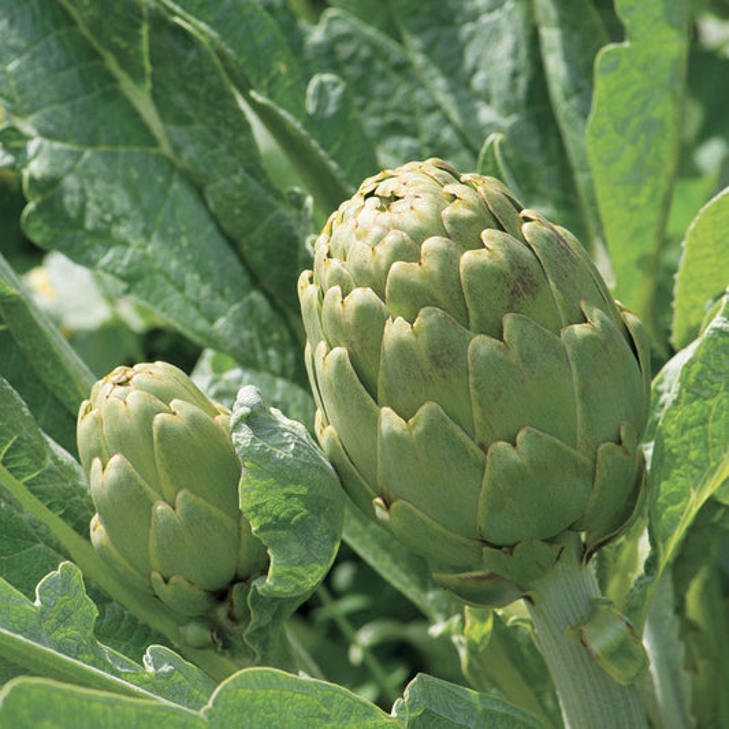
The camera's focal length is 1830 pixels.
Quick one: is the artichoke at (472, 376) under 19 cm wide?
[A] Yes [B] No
[A] Yes
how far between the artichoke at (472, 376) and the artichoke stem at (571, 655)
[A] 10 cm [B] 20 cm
[A] 10 cm
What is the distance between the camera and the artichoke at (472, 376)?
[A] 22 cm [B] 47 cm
[B] 47 cm
